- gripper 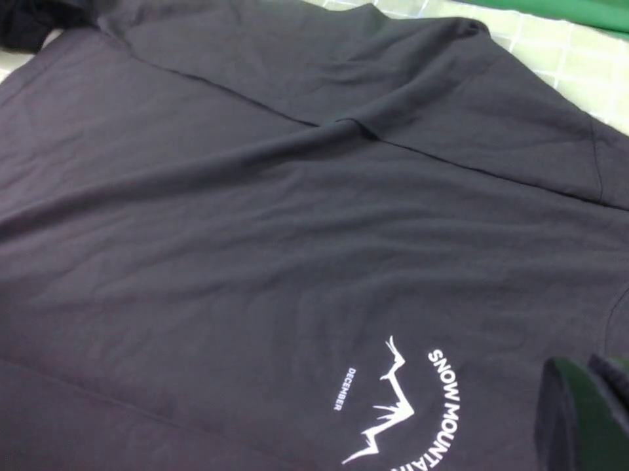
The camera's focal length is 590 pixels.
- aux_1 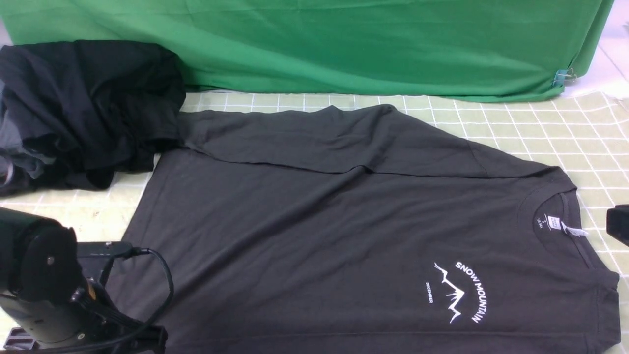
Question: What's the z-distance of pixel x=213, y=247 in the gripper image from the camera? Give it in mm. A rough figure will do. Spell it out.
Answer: four hundred fifty-six millimetres

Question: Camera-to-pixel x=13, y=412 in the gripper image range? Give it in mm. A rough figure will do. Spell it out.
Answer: three hundred ninety-three millimetres

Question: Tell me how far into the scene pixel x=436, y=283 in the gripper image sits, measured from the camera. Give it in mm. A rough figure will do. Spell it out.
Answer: four hundred eighteen millimetres

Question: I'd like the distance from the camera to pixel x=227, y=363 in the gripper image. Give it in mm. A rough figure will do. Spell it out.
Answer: three hundred ninety-eight millimetres

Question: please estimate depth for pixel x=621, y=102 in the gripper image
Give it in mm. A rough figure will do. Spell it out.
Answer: five hundred seven millimetres

